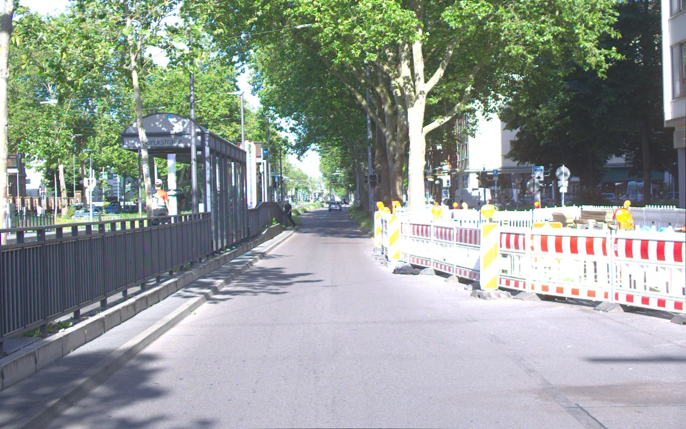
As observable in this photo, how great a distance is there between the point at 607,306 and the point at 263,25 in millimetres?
38647

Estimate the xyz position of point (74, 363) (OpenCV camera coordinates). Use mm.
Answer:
(-2279, 1304, 10474)

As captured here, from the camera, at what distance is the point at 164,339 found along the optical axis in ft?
42.4

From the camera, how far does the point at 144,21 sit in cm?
2043

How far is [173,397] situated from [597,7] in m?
33.4

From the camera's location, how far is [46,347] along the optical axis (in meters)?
10.2

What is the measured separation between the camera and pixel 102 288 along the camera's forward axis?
42.8 feet

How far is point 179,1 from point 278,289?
511cm

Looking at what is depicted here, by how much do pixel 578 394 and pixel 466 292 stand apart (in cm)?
1028

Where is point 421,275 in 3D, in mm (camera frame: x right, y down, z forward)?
(1608, 1291, 24412)

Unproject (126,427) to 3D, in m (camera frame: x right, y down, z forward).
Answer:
(-1.44, 1.45, 8.23)

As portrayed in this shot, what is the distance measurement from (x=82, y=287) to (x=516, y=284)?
9155mm

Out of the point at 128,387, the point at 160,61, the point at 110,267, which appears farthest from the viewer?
the point at 160,61

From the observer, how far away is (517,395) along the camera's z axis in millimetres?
9586

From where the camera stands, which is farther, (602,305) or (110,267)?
(602,305)

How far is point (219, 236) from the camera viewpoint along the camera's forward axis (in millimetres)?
25211

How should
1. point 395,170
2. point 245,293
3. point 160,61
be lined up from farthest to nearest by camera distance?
point 395,170 > point 160,61 > point 245,293

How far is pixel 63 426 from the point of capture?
815cm

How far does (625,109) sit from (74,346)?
50.8 metres

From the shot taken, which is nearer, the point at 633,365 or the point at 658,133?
the point at 633,365

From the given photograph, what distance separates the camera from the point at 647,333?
13.9 metres

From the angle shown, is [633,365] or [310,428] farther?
[633,365]

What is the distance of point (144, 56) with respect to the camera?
2097 cm
